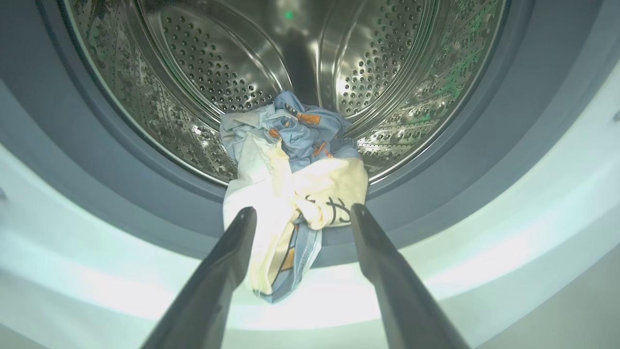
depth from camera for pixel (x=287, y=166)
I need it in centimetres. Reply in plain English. The camera is 22.3 cm from pixel (x=287, y=166).
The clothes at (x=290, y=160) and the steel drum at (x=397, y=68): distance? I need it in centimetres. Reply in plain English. They're about 32.3 cm apart.
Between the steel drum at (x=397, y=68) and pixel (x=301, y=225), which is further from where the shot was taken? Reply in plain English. That's the steel drum at (x=397, y=68).
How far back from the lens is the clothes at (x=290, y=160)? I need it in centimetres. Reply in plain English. Estimated at 23.5 cm.
